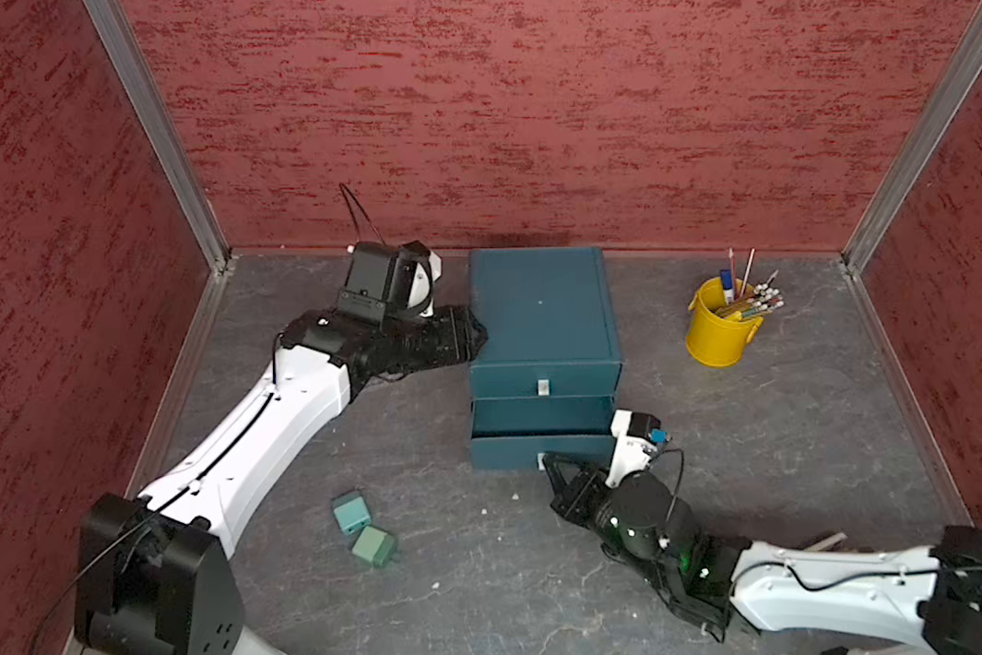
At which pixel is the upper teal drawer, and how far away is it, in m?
(506, 379), 0.828 m
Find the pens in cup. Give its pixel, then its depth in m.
(752, 298), 0.949 m
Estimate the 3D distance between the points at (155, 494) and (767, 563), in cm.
50.2
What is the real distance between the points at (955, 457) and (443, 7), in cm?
99.7
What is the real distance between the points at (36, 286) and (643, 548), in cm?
75.5
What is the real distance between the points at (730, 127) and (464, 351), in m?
0.61
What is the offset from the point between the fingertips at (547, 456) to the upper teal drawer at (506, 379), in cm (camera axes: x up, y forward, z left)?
9.4, 0.2, 5.0
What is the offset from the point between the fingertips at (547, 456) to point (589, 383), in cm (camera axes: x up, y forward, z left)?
8.9, 1.2, -5.4
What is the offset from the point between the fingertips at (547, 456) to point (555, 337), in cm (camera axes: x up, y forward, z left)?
14.7, 0.8, -1.1
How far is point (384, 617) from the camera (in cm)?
83.2
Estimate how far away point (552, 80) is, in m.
0.99
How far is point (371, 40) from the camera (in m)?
0.95
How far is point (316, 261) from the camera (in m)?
1.22
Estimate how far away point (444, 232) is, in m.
1.25
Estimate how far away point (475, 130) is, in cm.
106.2
